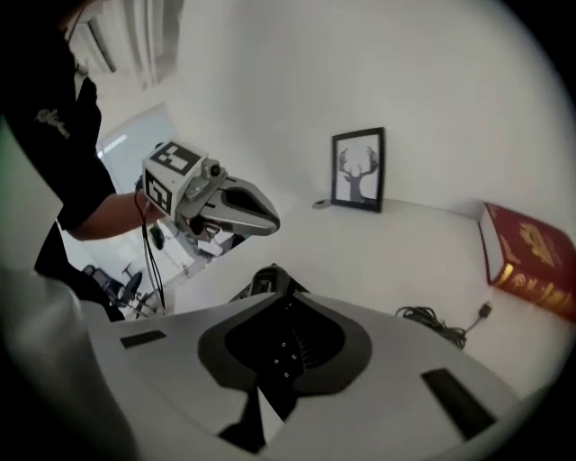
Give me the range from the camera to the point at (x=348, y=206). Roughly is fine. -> 36 centimeters
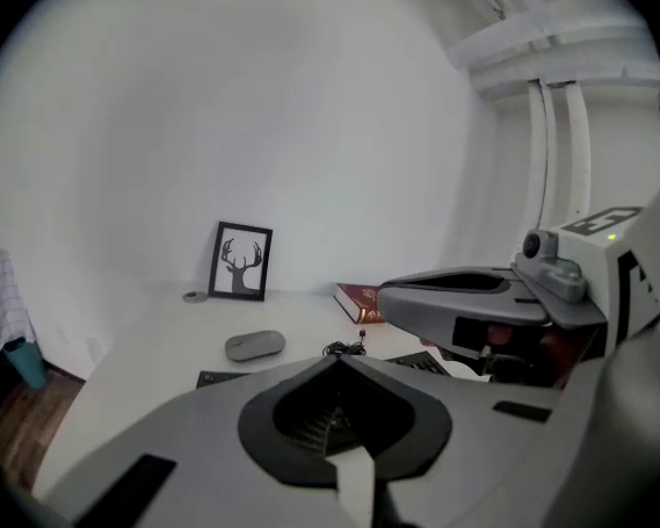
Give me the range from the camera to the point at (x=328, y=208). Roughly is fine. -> 53 centimeters
